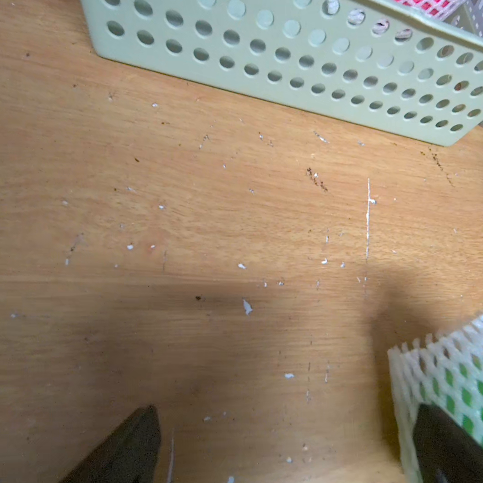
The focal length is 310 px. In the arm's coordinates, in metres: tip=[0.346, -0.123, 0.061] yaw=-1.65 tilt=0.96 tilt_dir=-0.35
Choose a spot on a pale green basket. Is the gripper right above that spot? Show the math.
Pale green basket: pixel (263, 33)
Going straight down, the gripper lands at: (239, 416)
Error right in the picture ~ -0.010 m (measured in the arm's xy plane; from this camera angle, the point appears right of the landing spot)
Error up in the picture ~ 0.172 m
Picture right, in the arm's axes = (cos(yaw), sin(yaw)) = (cos(-1.65), sin(-1.65)) = (-0.079, -0.997)
Picture up, in the arm's axes = (-sin(yaw), cos(yaw)) = (0.997, -0.079)
Move = error right * picture right + error up * picture up = -0.010 * (-0.079, -0.997) + 0.172 * (0.997, -0.079) = (0.172, -0.004) m
Goal = tip + move = (0.346, -0.123) + (0.172, -0.004) = (0.518, -0.127) m
Distance to move = sqrt(0.172**2 + (-0.004)**2) = 0.172 m
Lined up (within 0.02 m)? 0.172 >= 0.02, so no
